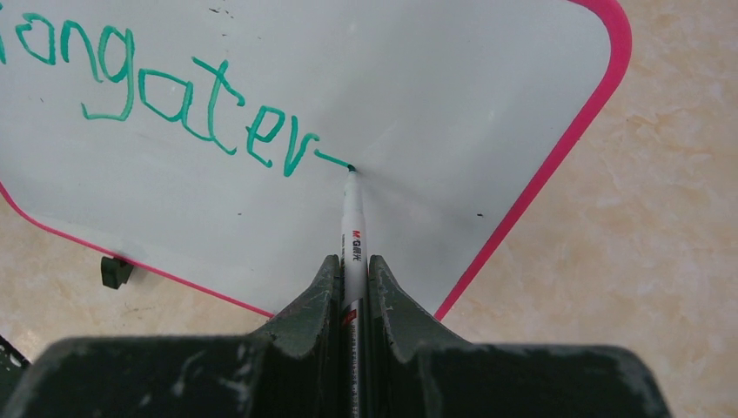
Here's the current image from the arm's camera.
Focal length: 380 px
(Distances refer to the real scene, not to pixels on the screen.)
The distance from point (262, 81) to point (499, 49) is 10 centimetres.
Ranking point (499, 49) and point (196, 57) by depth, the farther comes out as point (196, 57).
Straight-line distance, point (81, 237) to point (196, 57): 23 centimetres.
